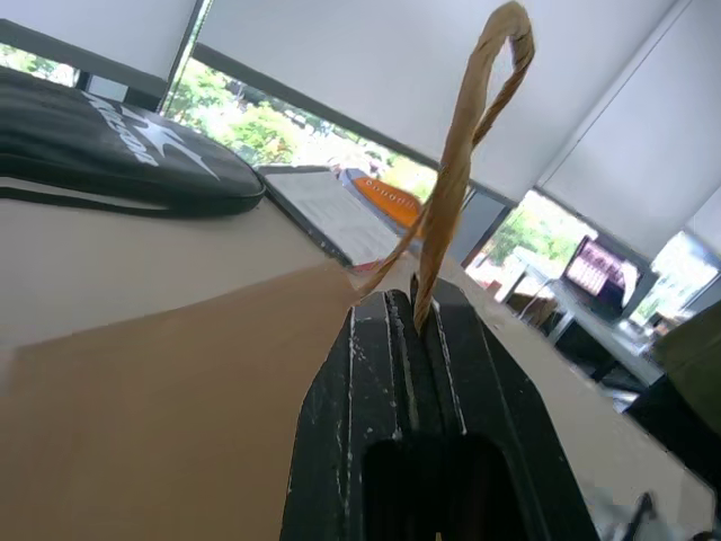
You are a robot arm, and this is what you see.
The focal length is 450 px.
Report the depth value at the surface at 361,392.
Approximately 6.2 cm.
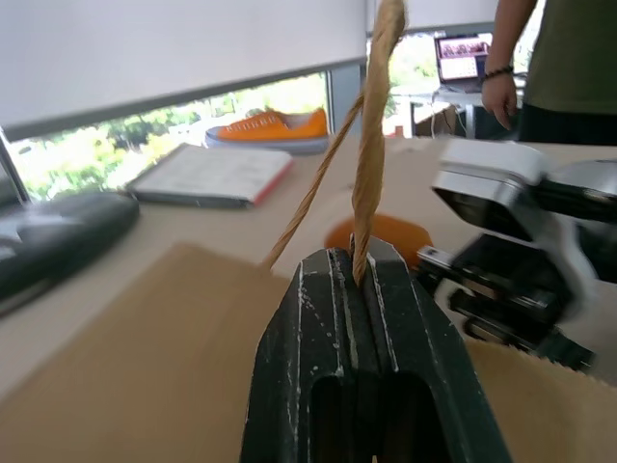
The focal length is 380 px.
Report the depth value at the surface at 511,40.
Approximately 93.3 cm.
